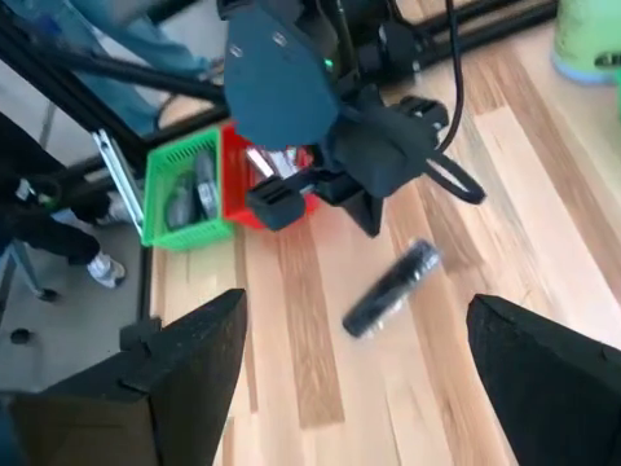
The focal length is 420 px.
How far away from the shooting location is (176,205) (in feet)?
1.813

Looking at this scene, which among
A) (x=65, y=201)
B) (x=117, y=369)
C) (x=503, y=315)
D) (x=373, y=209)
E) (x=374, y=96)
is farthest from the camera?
(x=65, y=201)

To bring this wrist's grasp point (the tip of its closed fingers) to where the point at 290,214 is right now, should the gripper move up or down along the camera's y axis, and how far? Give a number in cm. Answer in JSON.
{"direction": "up", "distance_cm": 3.3}

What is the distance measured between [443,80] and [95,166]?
552mm

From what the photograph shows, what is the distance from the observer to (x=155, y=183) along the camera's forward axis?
57.2 centimetres

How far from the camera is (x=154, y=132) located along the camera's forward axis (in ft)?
2.152

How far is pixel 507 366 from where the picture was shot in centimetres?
8.5

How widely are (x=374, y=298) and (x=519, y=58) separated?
1.159 feet

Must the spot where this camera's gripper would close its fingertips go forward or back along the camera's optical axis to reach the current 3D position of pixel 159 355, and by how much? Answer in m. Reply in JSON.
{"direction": "back", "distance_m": 0.040}

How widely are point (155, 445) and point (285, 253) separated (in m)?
0.448

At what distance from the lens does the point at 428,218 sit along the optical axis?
46.4 cm

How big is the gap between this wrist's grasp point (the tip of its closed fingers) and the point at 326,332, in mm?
347

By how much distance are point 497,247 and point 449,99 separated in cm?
21.2

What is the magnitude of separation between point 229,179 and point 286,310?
0.182 m

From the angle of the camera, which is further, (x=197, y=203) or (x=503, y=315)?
(x=197, y=203)

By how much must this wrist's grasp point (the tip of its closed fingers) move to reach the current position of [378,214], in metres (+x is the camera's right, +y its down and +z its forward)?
(0.048, -0.036, 0.266)

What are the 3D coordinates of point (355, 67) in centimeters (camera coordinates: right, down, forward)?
(3.2, -11.8, 30.0)

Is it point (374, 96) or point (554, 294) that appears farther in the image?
point (554, 294)

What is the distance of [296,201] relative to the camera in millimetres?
314

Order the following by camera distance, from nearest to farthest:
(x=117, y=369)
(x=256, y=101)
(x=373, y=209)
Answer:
(x=117, y=369)
(x=256, y=101)
(x=373, y=209)

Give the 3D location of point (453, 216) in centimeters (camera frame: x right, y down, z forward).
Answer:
(15.5, -1.8, 45.4)

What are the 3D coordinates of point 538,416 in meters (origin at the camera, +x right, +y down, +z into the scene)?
(0.042, 0.034, 0.076)

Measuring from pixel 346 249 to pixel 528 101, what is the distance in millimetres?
275

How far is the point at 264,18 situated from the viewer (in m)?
0.200

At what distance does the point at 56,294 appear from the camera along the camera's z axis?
5.851 feet

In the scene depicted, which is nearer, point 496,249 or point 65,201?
point 496,249

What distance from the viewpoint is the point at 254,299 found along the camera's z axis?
49.5 cm
